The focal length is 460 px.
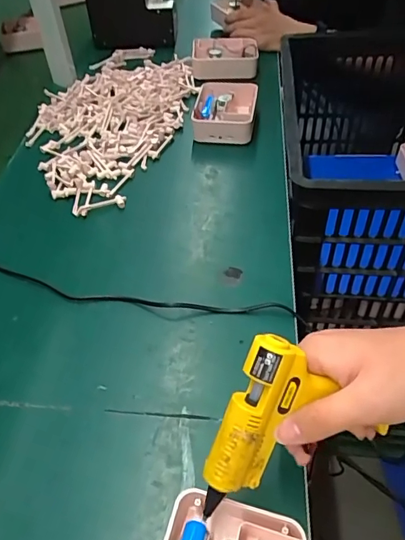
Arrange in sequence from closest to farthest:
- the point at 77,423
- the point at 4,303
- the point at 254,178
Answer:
the point at 77,423 < the point at 4,303 < the point at 254,178

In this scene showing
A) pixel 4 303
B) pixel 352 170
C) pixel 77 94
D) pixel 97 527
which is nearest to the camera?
pixel 97 527

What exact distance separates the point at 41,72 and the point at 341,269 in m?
0.676

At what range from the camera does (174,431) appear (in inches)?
16.81

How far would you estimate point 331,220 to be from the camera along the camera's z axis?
59.6 centimetres

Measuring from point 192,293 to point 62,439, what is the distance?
206mm

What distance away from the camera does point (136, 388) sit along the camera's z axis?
1.509 ft

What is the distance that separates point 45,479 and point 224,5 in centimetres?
106.0

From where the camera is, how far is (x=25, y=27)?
1076mm

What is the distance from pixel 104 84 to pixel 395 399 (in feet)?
2.638

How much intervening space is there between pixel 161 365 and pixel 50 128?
523mm

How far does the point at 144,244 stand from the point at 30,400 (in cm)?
23.9

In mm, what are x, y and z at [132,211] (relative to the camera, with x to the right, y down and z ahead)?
(-99, -83, 647)

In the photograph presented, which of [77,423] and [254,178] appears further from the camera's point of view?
[254,178]

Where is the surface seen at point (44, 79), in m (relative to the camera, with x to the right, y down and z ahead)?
(-0.304, -0.367, 0.870)

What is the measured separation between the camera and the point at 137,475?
40.4 cm

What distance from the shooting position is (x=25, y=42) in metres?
1.052

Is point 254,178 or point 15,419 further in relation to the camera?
point 254,178

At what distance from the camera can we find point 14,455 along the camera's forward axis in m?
0.417

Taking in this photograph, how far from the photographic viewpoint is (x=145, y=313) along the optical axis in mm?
520

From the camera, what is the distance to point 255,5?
3.295 ft

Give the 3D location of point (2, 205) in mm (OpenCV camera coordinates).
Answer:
(-281, -90, 635)

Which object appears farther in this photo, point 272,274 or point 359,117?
point 359,117
